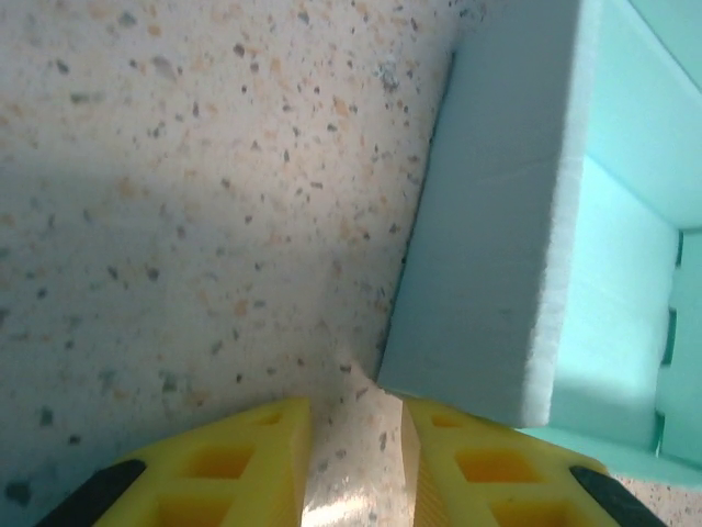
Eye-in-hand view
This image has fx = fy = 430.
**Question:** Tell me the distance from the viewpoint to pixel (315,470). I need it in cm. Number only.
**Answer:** 9.6

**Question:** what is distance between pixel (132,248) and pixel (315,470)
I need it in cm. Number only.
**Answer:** 6.2

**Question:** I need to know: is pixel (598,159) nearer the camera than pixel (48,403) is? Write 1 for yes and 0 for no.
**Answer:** 0

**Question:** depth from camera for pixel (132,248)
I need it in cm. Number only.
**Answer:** 7.9

